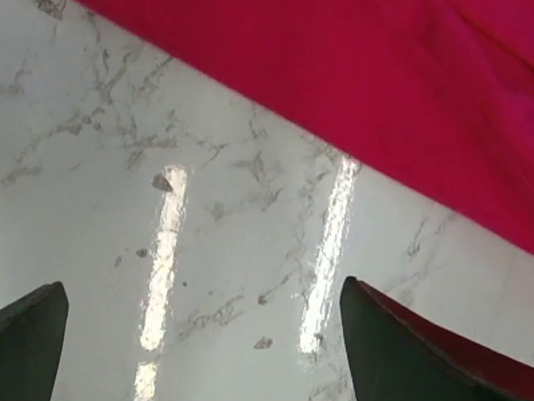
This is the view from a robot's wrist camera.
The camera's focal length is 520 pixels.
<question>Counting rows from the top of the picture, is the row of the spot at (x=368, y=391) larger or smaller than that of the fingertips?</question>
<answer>Larger.</answer>
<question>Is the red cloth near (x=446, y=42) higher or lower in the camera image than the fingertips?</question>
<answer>Higher.</answer>
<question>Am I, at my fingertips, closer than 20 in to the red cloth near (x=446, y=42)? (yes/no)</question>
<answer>Yes.</answer>
